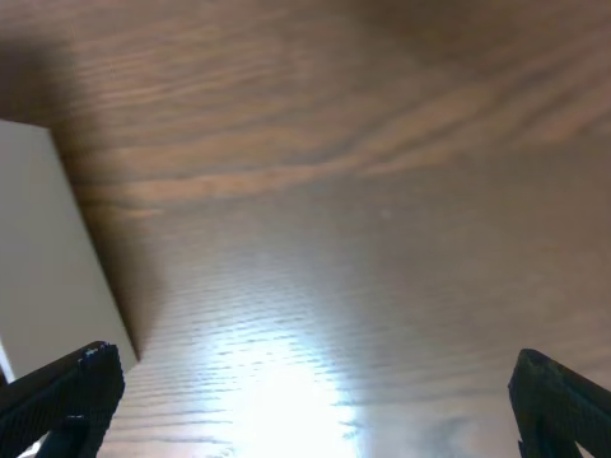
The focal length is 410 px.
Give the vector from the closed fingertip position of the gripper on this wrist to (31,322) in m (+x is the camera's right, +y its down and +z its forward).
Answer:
(-0.151, 0.017, 0.131)

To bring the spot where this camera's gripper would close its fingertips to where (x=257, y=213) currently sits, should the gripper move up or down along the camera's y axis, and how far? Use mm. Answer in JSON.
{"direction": "up", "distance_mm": 46}

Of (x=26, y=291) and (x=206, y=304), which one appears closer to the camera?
(x=26, y=291)

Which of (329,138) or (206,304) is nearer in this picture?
(329,138)

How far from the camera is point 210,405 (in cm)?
30.9

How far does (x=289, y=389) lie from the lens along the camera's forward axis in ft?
0.989

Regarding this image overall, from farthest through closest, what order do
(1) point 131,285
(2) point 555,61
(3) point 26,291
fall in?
(1) point 131,285
(2) point 555,61
(3) point 26,291

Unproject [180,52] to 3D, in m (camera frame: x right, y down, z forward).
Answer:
(-0.086, -0.121, 0.283)

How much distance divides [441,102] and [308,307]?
166 millimetres

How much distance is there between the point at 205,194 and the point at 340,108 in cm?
11.0

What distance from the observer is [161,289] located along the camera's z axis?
0.303m

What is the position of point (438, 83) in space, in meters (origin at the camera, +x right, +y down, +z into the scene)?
(0.087, -0.096, 0.269)

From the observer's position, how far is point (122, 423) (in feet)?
1.043

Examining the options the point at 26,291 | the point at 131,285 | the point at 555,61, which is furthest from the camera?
the point at 131,285

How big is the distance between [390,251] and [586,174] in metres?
0.137

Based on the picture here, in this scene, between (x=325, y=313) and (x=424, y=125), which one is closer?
(x=424, y=125)

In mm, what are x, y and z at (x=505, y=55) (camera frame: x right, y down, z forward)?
(130, -112, 263)

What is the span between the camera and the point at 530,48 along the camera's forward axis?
10.27 inches

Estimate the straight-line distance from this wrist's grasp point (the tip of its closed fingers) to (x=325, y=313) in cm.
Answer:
20.0

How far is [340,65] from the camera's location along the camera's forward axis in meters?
0.274

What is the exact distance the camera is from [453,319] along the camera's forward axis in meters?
0.284

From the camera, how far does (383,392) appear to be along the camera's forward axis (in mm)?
295

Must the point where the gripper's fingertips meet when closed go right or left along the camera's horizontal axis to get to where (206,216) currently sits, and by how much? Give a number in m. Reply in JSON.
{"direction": "left", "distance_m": 0.071}

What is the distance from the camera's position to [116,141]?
11.59 inches

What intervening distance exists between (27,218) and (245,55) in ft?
0.562

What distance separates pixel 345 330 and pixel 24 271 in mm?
202

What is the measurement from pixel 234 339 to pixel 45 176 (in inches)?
6.73
